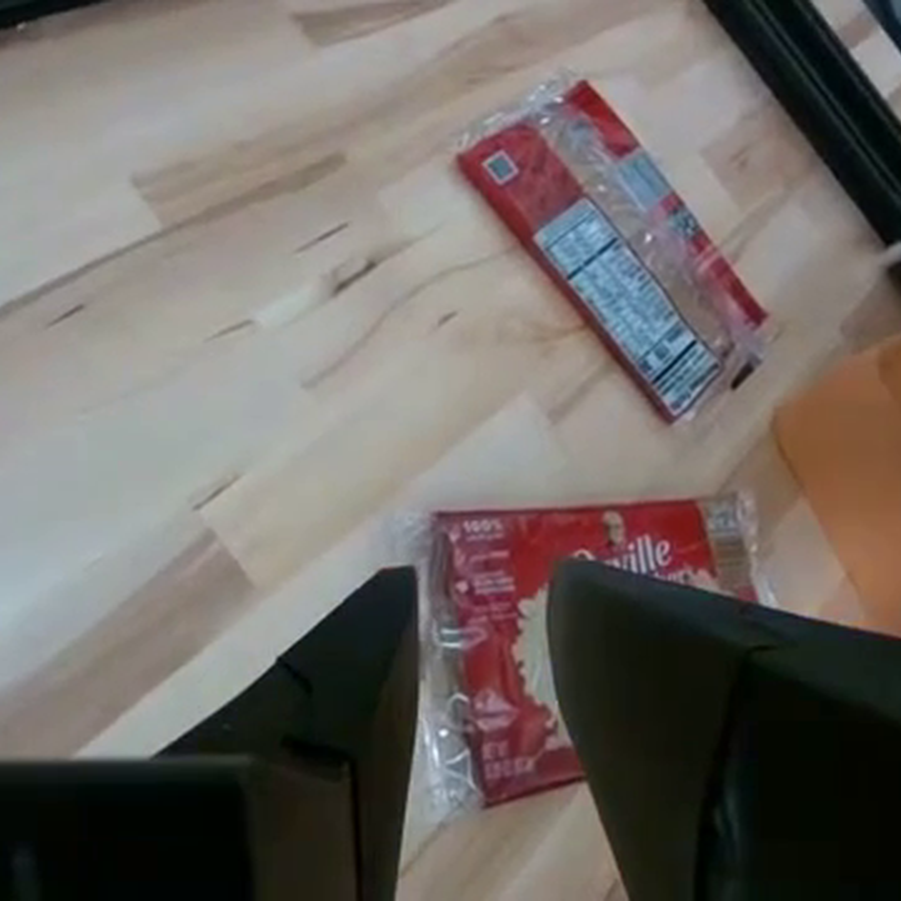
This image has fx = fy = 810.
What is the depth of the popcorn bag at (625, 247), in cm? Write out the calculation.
Real size ≈ 17.5 cm
Endpoints: (513, 110), (735, 381)
Size in the image = sqrt((735 - 513)^2 + (381 - 110)^2) = 350 px
Depth = focal length * real size / size in the image = 810 * 17.5 / 350 = 40.5 cm
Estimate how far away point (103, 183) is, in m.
0.30
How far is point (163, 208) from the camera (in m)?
0.31
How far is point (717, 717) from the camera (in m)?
0.06
